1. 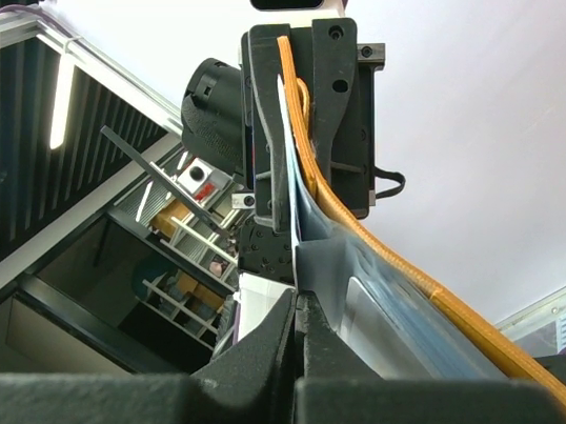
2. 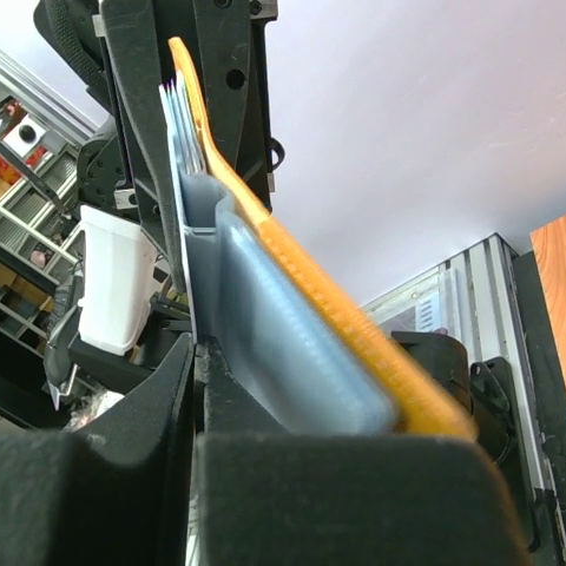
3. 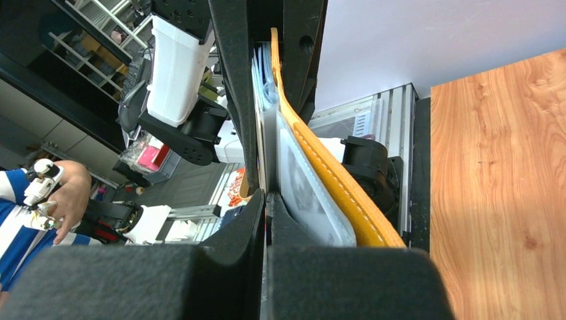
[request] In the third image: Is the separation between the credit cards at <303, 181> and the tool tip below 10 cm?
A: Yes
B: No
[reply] A
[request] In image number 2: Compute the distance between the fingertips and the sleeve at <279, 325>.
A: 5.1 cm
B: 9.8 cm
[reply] A
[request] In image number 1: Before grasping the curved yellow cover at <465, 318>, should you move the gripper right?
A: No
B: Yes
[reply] B
